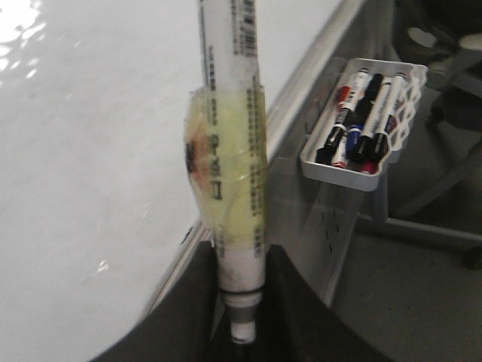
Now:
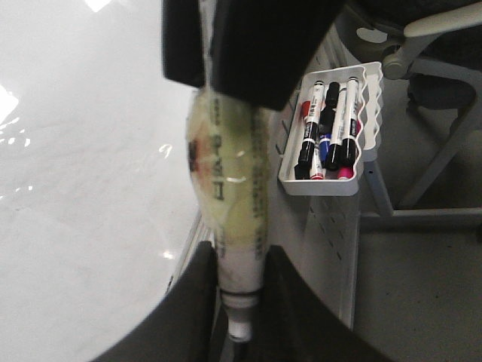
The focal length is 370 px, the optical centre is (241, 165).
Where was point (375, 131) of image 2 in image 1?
[403, 134]
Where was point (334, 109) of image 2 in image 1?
[372, 102]
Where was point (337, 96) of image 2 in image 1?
[378, 89]
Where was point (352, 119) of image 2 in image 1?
[390, 115]
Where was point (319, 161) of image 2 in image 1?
[345, 150]
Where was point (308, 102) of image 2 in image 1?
[347, 87]
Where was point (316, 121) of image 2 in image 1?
[352, 109]
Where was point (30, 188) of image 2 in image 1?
[71, 99]
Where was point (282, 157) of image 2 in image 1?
[307, 137]
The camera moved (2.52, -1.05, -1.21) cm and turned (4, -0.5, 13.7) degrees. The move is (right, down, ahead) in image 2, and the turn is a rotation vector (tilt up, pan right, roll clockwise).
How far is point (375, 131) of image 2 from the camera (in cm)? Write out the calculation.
Match in image 1: (403, 134)
Lens distortion: small
With the camera's turn undone = (403, 134) rotated by (-4, 0.5, -13.7) degrees = (397, 122)
Shift in x = 397 − 375 = 22 px
Pixels from centre = 397 − 241 = 156 px
Depth = (focal length × move right − pixels from centre × move ahead) / shift = (370 × 2.52 − 156 × (-1.21)) / 22 = (932.4 − (-188.76)) / 22 = 1121.16 / 22 = 51.0 cm
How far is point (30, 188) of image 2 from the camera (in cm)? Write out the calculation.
Match in image 1: (71, 99)
Lens distortion: small
With the camera's turn undone = (71, 99) rotated by (-4, 0.5, -13.7) degrees = (68, 166)
Shift in x = 68 − 30 = 38 px
Pixels from centre = 68 − 241 = -173 px
Depth = (focal length × move right − pixels from centre × move ahead) / shift = (370 × 2.52 − (-173) × (-1.21)) / 38 = (932.4 − 209.33) / 38 = 723.07 / 38 = 19.0 cm
